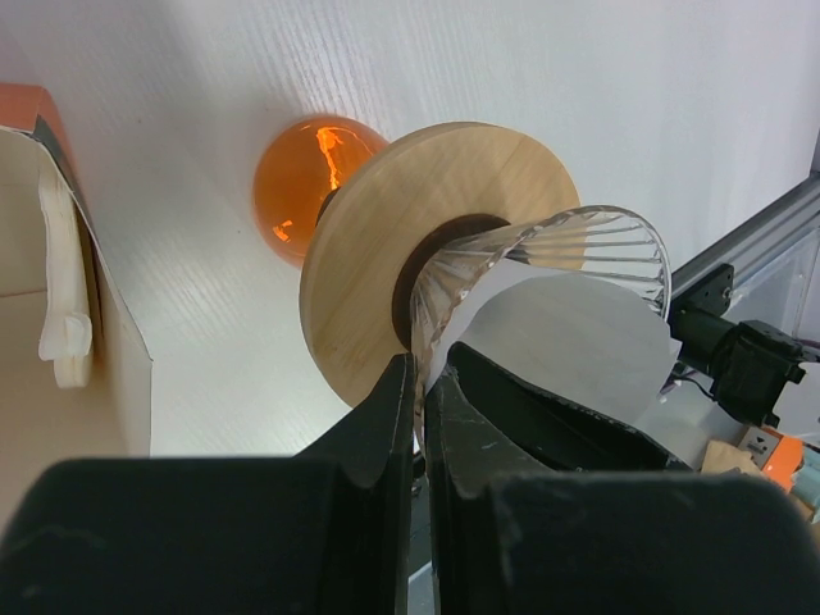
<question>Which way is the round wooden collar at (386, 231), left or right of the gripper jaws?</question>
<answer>Left.</answer>
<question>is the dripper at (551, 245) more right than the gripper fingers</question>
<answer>Yep.</answer>
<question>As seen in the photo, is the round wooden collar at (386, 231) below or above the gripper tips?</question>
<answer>Above.</answer>
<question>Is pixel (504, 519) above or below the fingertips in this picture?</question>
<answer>Below.</answer>
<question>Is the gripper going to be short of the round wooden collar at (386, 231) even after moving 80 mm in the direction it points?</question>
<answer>Nope.</answer>
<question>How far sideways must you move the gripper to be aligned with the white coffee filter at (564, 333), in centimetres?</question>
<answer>5.0 cm right.</answer>
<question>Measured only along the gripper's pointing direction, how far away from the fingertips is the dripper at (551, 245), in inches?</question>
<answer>1.6 in.</answer>
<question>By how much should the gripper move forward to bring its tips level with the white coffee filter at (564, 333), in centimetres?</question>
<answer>2.4 cm.</answer>
